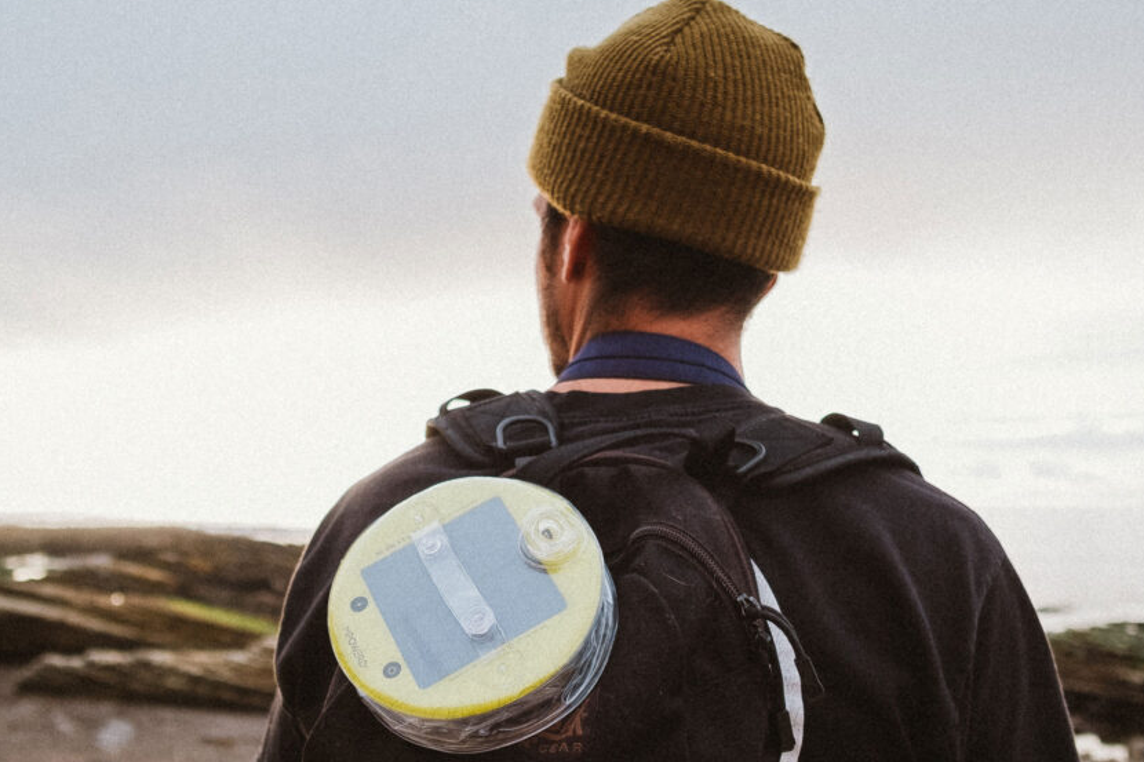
the knit cuff of beanie @ (685, 132) or the collapsible solar lantern @ (474, 615) nearer camera = collapsible solar lantern
camera depth of the dark t-shirt @ (881, 733) (cm) = 62.3
larger camera distance the spot at (461, 717) or the spot at (948, 557) = spot at (948, 557)
the spot at (693, 223) range from camera (cm) = 70.6
distance between the collapsible solar lantern @ (474, 615) and the knit cuff of beanie @ (685, 132) (cm) = 36.7
